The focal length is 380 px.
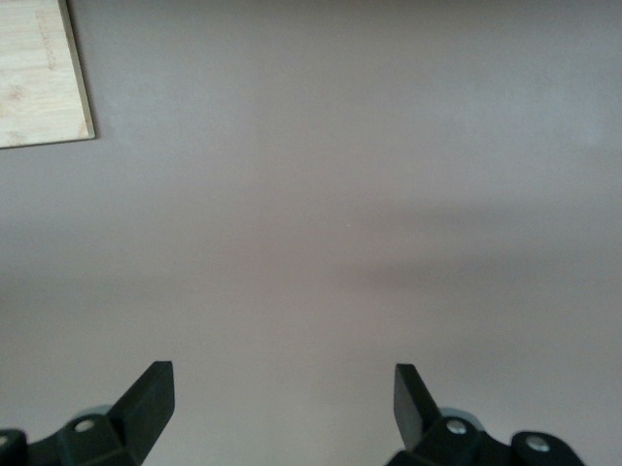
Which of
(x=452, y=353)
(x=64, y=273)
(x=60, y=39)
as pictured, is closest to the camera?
(x=60, y=39)

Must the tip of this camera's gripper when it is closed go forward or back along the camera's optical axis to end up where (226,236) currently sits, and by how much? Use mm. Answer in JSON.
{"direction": "forward", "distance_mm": 388}

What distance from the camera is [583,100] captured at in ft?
1.713

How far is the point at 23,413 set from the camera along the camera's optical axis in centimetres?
60.8

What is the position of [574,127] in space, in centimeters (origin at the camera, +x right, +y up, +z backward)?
(37.3, 15.3, -53.1)

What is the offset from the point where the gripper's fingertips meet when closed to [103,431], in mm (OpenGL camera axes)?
(-50, 3, 56)

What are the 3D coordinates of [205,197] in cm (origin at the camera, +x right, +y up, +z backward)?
(-15.4, 5.3, -53.8)

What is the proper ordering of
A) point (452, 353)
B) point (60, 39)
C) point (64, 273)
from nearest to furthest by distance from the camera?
1. point (60, 39)
2. point (64, 273)
3. point (452, 353)

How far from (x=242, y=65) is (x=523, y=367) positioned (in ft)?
2.093

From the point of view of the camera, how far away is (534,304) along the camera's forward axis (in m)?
0.590

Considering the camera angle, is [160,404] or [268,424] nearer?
[160,404]

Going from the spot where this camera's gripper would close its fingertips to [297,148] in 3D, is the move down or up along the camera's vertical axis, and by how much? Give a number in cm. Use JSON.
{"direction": "up", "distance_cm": 18.1}

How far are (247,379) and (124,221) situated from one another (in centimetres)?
30.9

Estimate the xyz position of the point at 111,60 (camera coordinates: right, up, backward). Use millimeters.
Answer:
(-268, 231, -494)

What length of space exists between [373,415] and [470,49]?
0.577 metres

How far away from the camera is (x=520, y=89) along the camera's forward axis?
0.517 m

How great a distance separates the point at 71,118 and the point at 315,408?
56.5 cm

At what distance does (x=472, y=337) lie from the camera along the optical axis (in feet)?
1.969

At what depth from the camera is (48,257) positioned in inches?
21.71

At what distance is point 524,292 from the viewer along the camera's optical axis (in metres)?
0.585

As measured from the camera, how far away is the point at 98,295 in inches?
22.32

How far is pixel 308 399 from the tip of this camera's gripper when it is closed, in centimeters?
50.1

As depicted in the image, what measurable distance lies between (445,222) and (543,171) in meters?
0.159

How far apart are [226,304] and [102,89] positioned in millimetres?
346

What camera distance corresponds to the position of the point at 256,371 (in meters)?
0.603

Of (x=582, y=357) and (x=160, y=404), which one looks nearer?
(x=160, y=404)

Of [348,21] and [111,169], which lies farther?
[111,169]
